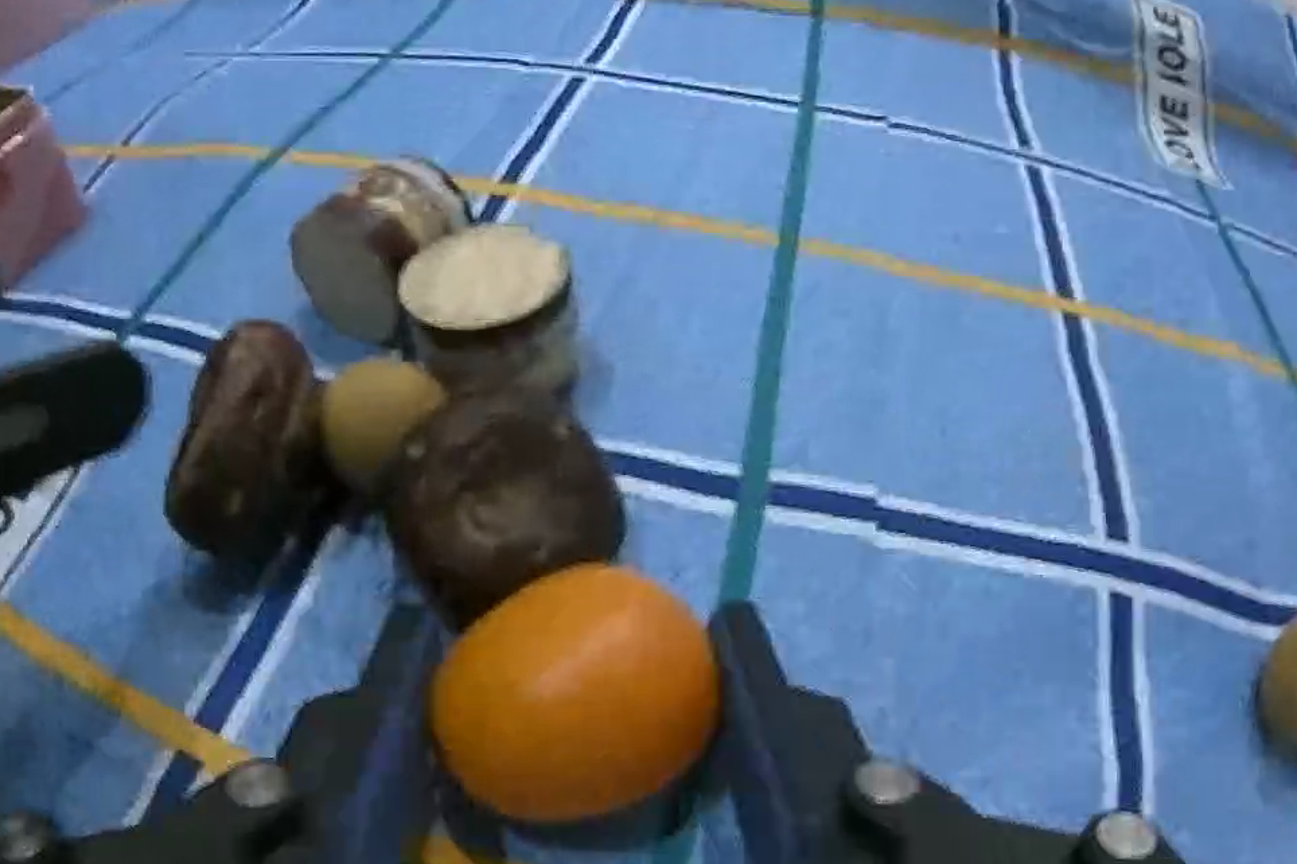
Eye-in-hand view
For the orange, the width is 3.9 cm.
